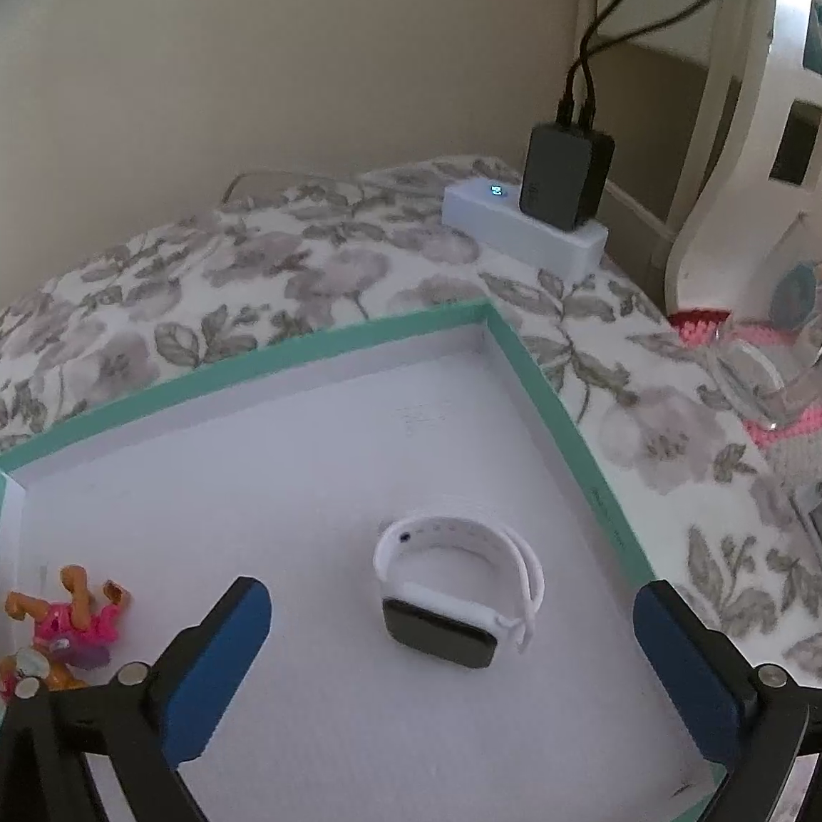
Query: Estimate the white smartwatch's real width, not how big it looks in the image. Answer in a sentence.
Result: The white smartwatch has a width of 54 mm.
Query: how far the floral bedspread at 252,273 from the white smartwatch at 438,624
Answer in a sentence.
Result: The distance from the floral bedspread at 252,273 to the white smartwatch at 438,624 is 259 mm.
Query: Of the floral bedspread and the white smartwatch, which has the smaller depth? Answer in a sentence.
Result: Measured from the camera, the closer of the floral bedspread and the white smartwatch is the white smartwatch.
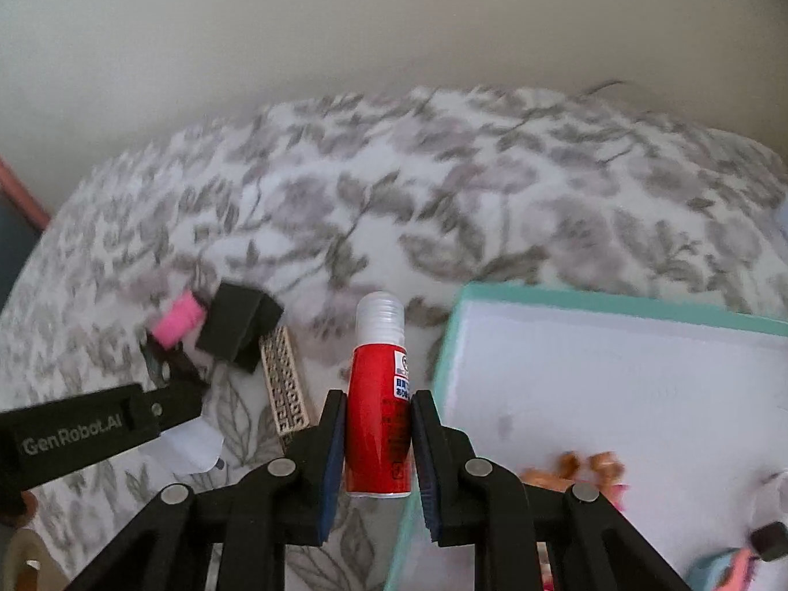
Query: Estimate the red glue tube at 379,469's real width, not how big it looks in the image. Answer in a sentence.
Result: The red glue tube at 379,469 has a width of 21 mm.
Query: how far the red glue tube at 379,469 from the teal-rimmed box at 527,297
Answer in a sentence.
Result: The distance from the red glue tube at 379,469 to the teal-rimmed box at 527,297 is 115 mm.
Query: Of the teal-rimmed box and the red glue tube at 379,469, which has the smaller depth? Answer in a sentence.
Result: Measured from the camera, the closer of the teal-rimmed box and the red glue tube at 379,469 is the red glue tube.
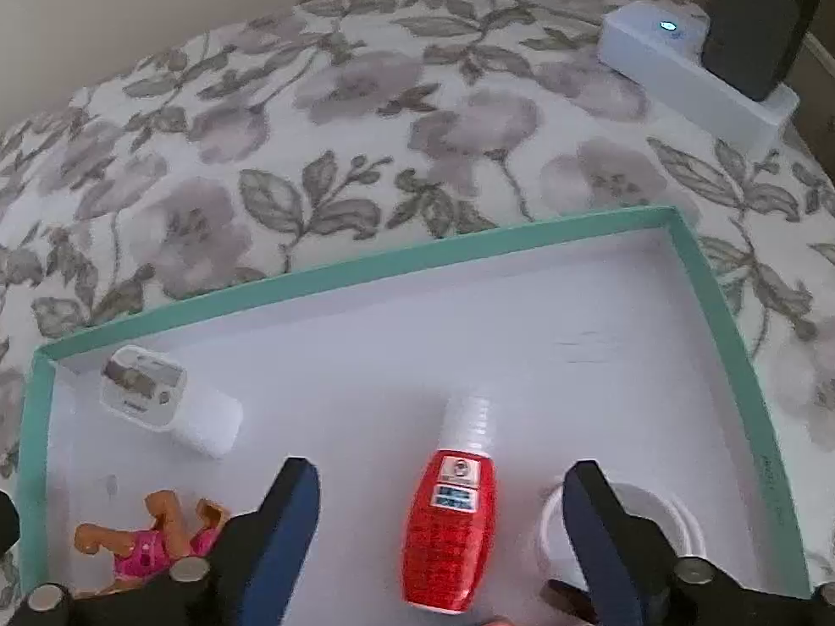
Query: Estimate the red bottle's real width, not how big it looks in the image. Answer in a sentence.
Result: The red bottle has a width of 26 mm.
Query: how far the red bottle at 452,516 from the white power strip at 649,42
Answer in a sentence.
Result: The distance from the red bottle at 452,516 to the white power strip at 649,42 is 253 mm.
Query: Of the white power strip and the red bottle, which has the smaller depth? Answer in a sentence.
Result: Measured from the camera, the closer of the white power strip and the red bottle is the red bottle.
